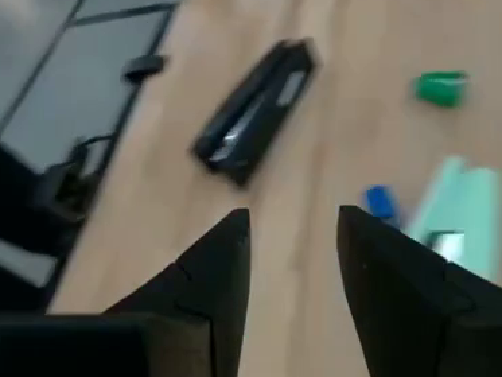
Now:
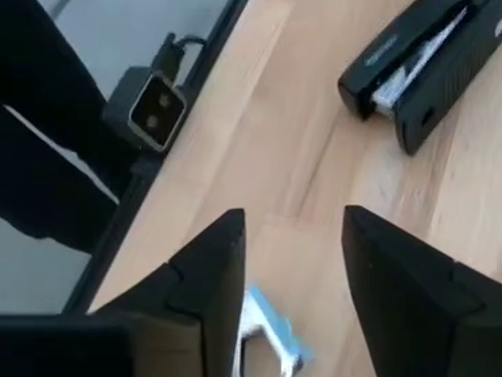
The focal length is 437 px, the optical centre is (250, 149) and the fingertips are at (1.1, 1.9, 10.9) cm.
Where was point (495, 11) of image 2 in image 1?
[276, 93]
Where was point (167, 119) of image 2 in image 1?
[81, 197]
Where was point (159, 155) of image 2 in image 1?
[75, 225]
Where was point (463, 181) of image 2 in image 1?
[274, 200]
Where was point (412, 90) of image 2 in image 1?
[236, 150]
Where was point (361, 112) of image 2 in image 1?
[210, 168]
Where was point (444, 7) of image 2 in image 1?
[249, 94]
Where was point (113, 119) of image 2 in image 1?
[40, 205]
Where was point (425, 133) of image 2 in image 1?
[247, 175]
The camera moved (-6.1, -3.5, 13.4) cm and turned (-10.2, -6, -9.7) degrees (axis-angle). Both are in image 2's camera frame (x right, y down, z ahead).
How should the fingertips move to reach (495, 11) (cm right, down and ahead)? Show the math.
In image 1: (276, 93)
Lens distortion: small
Without the rotation = (276, 93) rotated by (10.2, 6, 9.7) degrees = (341, 20)
Shift in x = 341 - 495 = -154 px
Pixels from centre = 341 - 250 = 91 px
Depth = (focal length * move right - pixels from centre * move ahead) / shift = (437 * (-6.1) - 91 * 13.4) / (-154) = (-2665.7 - 1219.4) / (-154) = -3885.1 / (-154) = 25.2 cm
Right of the camera ≈ 14.3 cm
Down from the camera ≈ -8.1 cm
Offset = (right, down, depth) - fingertips = (14.3, -8.1, 25.2) - (1.1, 1.9, 10.9) = (13.2, -10.0, 14.3) cm
Between the fingers? no
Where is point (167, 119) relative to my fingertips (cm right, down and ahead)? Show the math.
In image 1: (81, 197)
Lens distortion: small
Without the rotation = (81, 197) rotated by (10.2, 6, 9.7) degrees = (132, 95)
Shift in x = 132 - 167 = -35 px
Pixels from centre = 132 - 250 = -118 px
Depth = (focal length * move right - pixels from centre * move ahead) / shift = (437 * (-6.1) - (-118) * 13.4) / (-35) = (-2665.7 - (-1581.2)) / (-35) = -1084.5 / (-35) = 31.0 cm
Right of the camera = (x - centre x) * depth / focal length = (167 - 250) * 31.0 / 437 = -5.9 cm
Down from the camera = (y - centre y) * depth / focal length = (119 - 149) * 31.0 / 437 = -2.1 cm
Offset = (right, down, depth) - fingertips = (-5.9, -2.1, 31.0) - (1.1, 1.9, 10.9) = (-7.0, -4.0, 20.1) cm
Between the fingers? no
